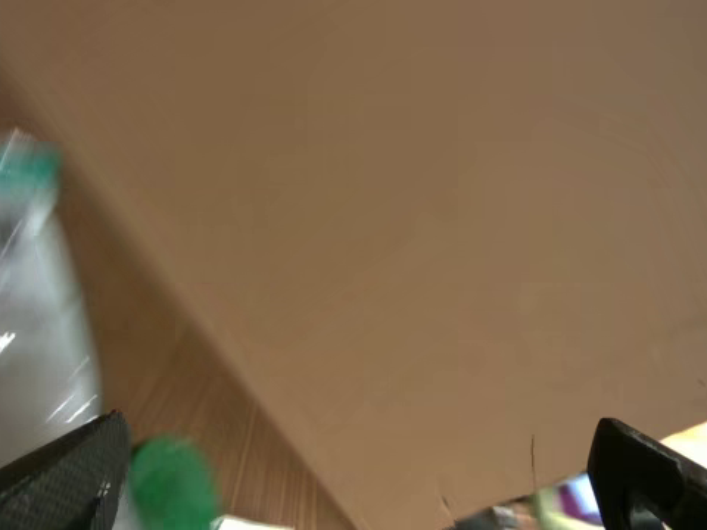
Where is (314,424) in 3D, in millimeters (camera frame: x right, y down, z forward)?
(-43, 180, 537)

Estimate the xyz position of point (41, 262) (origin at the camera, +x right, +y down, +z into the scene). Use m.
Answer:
(-0.214, -0.001, 0.329)

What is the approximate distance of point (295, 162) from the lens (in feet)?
1.326

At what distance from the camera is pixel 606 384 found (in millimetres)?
514

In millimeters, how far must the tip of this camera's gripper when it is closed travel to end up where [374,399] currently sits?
443

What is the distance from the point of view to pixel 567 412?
21.04 inches

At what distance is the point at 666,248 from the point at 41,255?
1.692 ft

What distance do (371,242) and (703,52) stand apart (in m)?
0.300

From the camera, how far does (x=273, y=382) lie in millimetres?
509

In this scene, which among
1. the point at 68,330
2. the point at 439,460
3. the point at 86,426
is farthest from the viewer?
the point at 439,460

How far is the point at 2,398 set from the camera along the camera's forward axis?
0.261m

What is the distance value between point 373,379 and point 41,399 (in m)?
0.309

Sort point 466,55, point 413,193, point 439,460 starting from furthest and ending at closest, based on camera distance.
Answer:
point 439,460
point 413,193
point 466,55

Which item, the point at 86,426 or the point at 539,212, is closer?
the point at 86,426

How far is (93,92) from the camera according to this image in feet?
1.249

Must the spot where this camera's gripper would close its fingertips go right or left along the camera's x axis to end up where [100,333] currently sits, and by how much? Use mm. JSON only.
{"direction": "left", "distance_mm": 186}

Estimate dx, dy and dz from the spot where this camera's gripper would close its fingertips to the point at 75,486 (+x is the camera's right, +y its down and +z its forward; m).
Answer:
(-0.047, 0.002, -0.016)

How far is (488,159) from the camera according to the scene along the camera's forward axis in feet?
1.312

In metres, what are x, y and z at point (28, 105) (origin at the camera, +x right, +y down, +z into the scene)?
(-0.258, -0.127, 0.380)

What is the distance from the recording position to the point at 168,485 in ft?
0.743

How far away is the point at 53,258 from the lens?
1.118ft

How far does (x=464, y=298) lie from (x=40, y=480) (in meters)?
0.424

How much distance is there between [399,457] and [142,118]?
449mm

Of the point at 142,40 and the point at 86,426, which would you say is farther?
the point at 142,40

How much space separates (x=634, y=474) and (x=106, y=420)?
9.3cm

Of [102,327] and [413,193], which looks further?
[413,193]

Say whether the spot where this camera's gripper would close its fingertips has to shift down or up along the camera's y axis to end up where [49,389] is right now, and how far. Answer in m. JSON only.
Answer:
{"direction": "down", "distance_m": 0.041}
